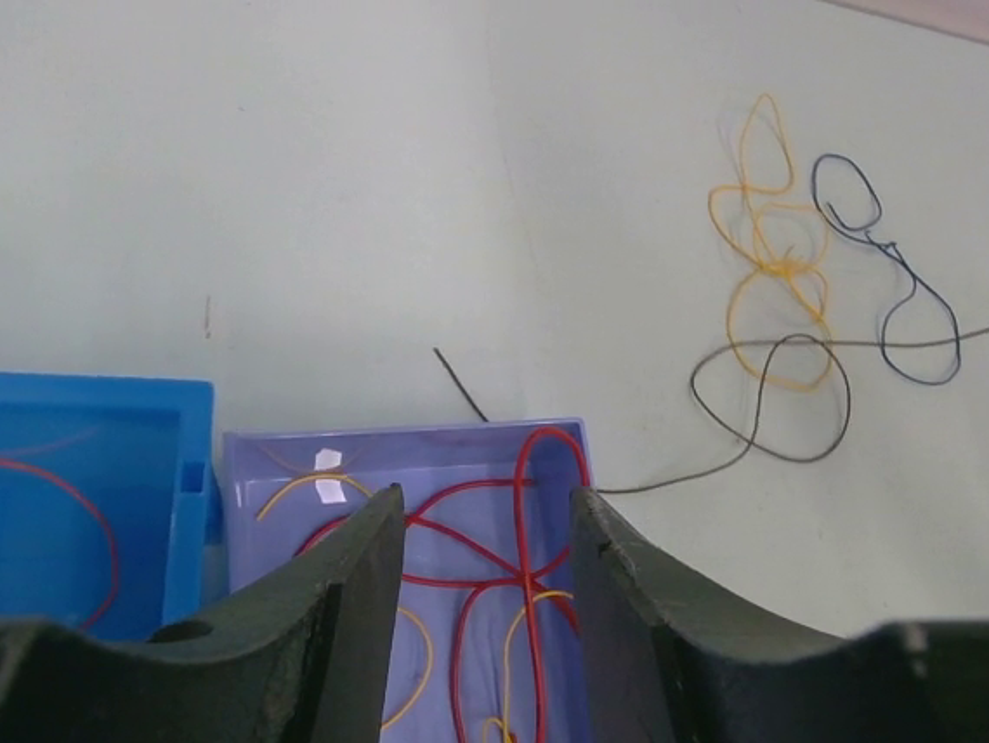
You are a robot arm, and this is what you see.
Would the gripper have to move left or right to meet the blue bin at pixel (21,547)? left
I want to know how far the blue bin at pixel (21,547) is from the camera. roughly 30.6 cm
